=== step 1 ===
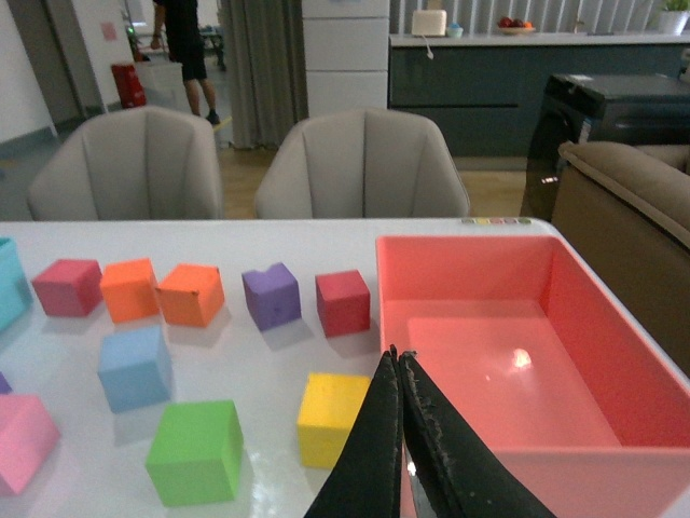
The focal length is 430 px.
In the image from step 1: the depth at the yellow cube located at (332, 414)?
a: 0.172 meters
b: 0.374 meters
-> b
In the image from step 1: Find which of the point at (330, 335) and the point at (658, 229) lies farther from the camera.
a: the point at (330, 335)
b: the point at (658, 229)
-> b
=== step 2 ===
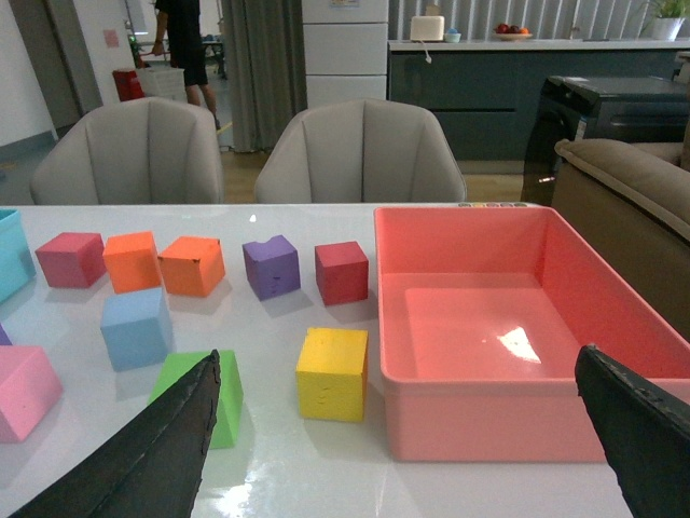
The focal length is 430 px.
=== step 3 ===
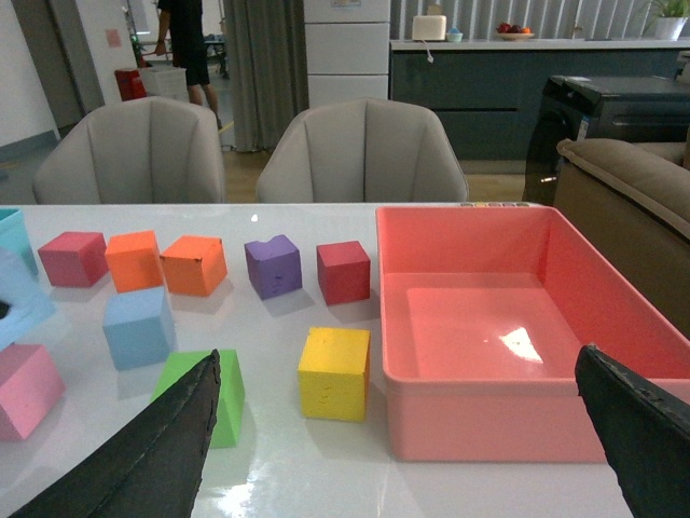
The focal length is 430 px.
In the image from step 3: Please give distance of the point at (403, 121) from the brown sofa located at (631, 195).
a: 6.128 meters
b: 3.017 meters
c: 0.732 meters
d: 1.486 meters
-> c
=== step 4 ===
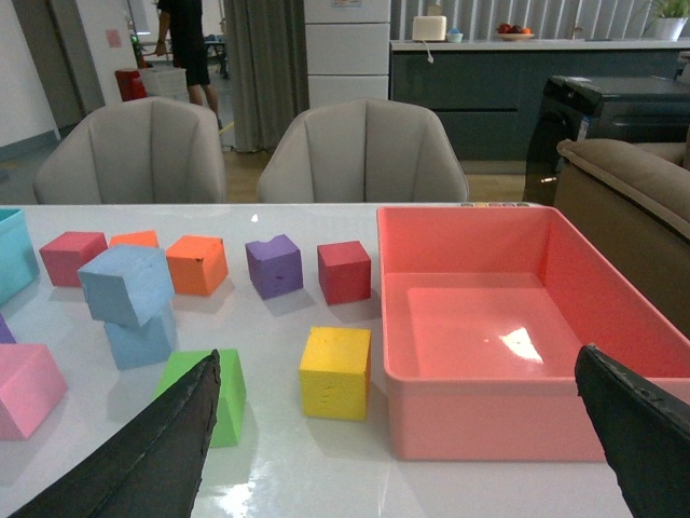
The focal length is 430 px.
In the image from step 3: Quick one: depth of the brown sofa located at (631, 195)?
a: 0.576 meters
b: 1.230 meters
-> b
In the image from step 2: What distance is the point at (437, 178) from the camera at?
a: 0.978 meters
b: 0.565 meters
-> a
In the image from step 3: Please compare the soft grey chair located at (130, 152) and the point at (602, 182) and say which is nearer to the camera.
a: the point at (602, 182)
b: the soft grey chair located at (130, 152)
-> b
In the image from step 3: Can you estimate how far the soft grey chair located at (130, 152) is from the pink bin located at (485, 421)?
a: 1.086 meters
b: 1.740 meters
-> a
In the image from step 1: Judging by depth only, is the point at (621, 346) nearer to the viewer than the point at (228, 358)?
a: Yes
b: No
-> a
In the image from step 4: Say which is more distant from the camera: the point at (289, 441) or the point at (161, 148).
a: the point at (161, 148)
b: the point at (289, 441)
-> a
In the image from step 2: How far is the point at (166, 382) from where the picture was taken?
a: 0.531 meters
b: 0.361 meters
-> b
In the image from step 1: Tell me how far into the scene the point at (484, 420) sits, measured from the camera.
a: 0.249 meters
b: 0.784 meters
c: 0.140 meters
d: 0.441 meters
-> d
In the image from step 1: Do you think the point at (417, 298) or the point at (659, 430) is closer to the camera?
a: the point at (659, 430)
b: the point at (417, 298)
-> a
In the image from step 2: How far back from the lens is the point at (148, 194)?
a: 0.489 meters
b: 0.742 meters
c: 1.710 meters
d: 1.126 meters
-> d
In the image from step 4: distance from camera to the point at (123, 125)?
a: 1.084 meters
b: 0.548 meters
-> a
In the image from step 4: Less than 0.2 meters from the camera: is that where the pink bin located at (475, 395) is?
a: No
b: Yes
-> a
